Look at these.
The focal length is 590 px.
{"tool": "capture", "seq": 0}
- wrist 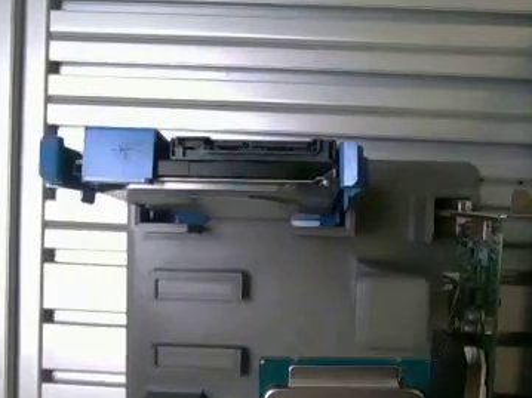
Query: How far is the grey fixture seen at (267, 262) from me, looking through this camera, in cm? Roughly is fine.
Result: About 36cm.
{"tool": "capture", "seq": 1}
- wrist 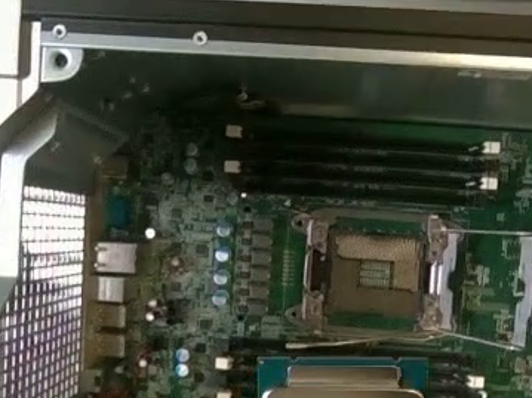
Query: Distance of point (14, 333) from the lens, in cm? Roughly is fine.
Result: About 23cm.
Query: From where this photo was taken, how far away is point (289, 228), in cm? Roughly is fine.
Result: About 36cm.
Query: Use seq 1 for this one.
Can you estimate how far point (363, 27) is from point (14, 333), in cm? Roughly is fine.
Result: About 18cm.
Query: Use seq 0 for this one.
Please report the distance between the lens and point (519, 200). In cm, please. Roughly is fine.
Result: About 36cm.
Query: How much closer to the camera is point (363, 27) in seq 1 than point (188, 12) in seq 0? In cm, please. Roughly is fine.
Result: 18cm.
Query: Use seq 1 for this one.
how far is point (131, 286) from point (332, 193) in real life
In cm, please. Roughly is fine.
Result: About 13cm.
